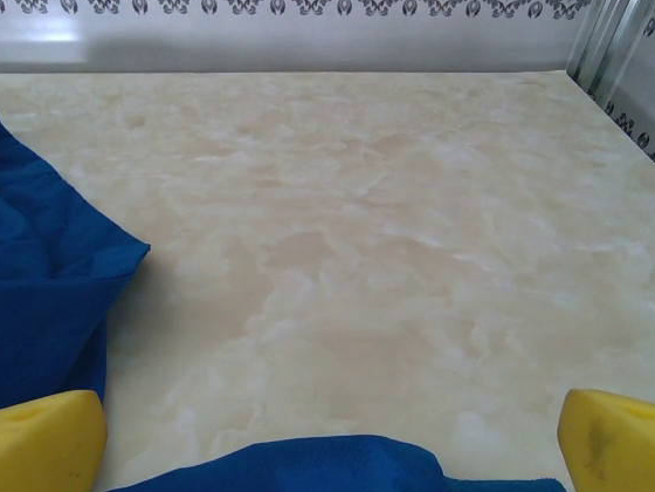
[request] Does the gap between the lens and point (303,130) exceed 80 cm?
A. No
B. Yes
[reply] A.
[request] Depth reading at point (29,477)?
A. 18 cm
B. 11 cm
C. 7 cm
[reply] C.
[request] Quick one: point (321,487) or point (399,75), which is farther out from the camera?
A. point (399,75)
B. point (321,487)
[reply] A.
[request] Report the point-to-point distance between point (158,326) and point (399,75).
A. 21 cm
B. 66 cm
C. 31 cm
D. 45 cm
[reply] C.
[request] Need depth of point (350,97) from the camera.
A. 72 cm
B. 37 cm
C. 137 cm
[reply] B.
